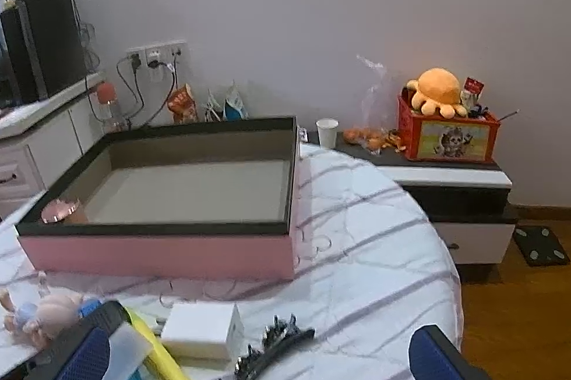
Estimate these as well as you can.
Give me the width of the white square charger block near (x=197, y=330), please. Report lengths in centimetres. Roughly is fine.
Around 6 cm
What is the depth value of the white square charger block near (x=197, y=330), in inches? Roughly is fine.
Around 10 in
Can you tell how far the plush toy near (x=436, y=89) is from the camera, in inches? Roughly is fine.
Around 38 in
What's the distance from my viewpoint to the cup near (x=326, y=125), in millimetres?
Around 1161 mm
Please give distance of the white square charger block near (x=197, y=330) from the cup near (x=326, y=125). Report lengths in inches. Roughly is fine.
Around 41 in
